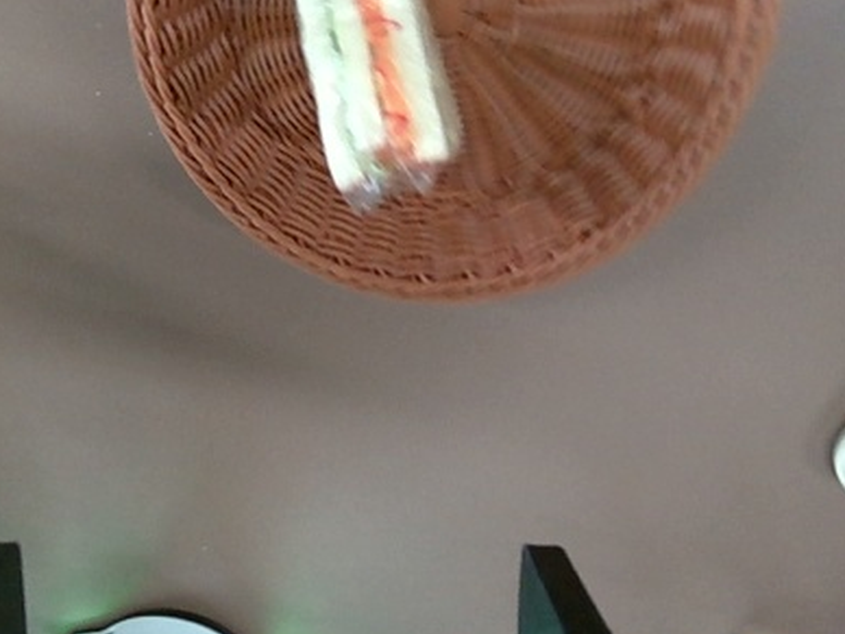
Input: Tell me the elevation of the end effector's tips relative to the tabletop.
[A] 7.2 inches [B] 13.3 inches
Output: B
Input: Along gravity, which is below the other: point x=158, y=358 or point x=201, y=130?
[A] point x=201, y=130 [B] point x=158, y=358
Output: B
